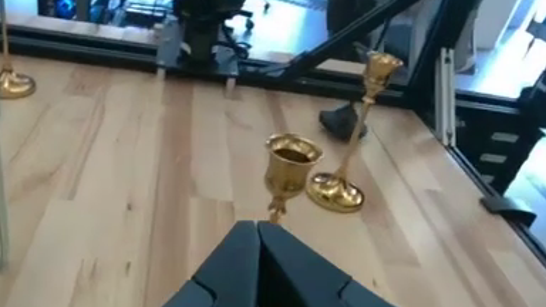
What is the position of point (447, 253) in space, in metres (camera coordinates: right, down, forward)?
(0.179, 0.105, 0.501)

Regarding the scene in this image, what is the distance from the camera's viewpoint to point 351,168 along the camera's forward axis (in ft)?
2.00

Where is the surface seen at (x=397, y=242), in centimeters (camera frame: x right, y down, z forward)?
(12.8, 9.3, 49.7)

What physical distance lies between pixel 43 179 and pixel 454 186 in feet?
1.65

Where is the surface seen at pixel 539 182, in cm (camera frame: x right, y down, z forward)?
(146.6, 16.5, 273.8)

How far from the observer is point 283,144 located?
282mm

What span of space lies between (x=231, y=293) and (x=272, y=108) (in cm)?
64.9

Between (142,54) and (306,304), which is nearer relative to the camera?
(306,304)

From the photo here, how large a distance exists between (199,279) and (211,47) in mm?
684

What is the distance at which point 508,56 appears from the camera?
4.14 m

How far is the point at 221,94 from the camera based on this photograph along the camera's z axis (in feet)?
2.36

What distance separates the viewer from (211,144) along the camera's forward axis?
1.915 feet

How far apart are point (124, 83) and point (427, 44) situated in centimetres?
48.4

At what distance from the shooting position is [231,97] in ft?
2.35

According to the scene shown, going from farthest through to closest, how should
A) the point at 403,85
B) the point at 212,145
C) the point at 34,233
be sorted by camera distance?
the point at 403,85 > the point at 212,145 > the point at 34,233

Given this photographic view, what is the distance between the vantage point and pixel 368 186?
58.1 cm

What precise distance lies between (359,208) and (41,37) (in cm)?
57.1

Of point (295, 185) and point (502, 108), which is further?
point (502, 108)

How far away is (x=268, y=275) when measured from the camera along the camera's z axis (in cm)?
8.6

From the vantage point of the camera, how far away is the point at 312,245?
1.516 ft

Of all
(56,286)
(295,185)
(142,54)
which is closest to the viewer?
(295,185)

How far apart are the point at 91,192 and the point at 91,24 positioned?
519 millimetres

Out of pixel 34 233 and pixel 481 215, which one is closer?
pixel 34 233
